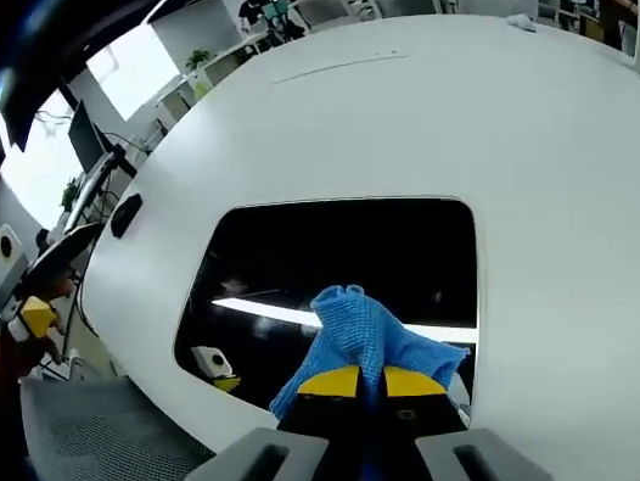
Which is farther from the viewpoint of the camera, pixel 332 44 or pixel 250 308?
pixel 332 44

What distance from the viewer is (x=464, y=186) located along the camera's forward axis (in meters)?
0.167

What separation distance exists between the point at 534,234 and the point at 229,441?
0.254 meters

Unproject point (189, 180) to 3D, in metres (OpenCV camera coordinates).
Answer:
(-0.212, -0.096, 0.366)

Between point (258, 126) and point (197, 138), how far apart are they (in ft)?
0.713

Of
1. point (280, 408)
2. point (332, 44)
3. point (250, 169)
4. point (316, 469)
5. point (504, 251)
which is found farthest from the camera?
point (332, 44)

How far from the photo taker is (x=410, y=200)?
0.569 feet

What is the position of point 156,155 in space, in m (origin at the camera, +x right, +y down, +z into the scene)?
(-0.502, -0.258, 0.630)

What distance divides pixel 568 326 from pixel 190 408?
10.74 inches

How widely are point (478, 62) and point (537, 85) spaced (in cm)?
11.4

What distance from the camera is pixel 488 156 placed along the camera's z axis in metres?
0.174

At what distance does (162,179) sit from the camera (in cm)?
44.6

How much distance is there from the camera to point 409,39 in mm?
439

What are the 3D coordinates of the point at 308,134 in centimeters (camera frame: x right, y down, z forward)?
(-1.7, -12.7, 29.0)

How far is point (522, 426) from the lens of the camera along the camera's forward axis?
73 millimetres

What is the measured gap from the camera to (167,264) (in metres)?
0.265

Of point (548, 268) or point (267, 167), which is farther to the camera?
point (267, 167)

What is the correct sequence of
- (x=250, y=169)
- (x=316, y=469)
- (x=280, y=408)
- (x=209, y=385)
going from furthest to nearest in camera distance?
(x=250, y=169) > (x=209, y=385) > (x=280, y=408) > (x=316, y=469)

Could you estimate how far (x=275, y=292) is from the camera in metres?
0.176

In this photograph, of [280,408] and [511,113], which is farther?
[511,113]

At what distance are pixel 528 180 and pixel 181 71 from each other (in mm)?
4976

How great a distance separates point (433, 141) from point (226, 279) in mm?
218

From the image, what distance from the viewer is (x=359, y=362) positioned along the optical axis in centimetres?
9.9
